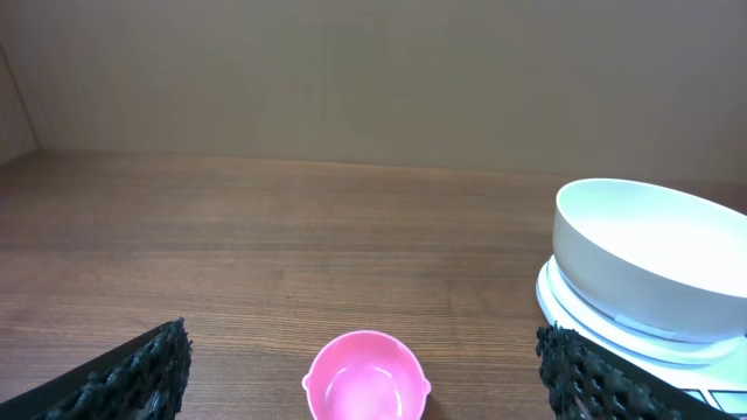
(1) Work out how much the end effector should move sideways and vertically to point at the scale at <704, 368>. Roughly is fine.
Solution: The alignment correction needed for the scale in the end effector's frame is 240 mm to the right and 150 mm down.
(2) Work out how much the end effector should move sideways and vertically to point at the pink scoop. Roughly is fine.
Solution: The alignment correction needed for the pink scoop in the end effector's frame is 4 mm to the left and 151 mm down.
(3) How far do the arm's fingertips sit from the bowl at <649, 243>? Roughly is fine.
Solution: From the fingertips, the distance to the bowl at <649, 243> comes to 377 mm.
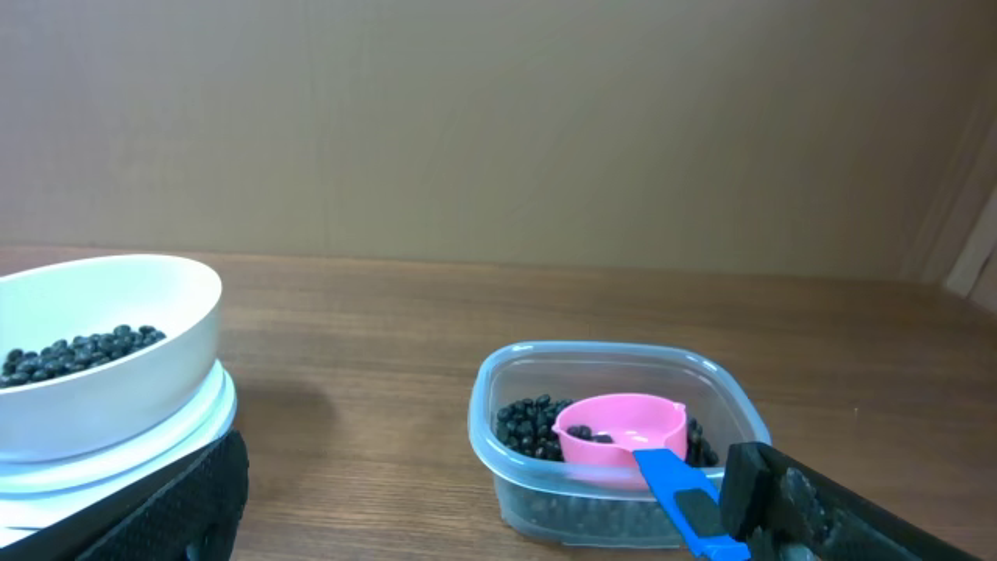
(4) How far do the arm's fingertips sit from the pink scoop? Roughly is fine.
Solution: From the fingertips, the distance to the pink scoop comes to 250 mm.
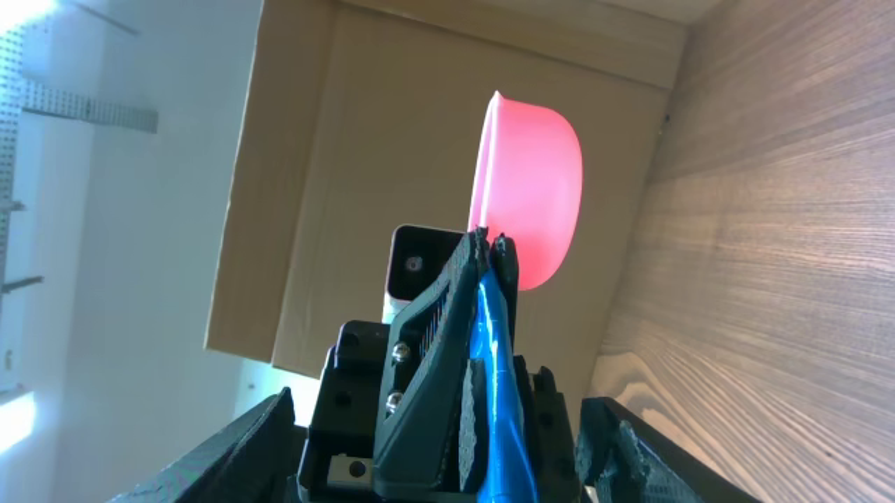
(5) How far do the arm's fingertips sit from the pink scoop? Roughly is fine.
Solution: From the fingertips, the distance to the pink scoop comes to 85 mm.
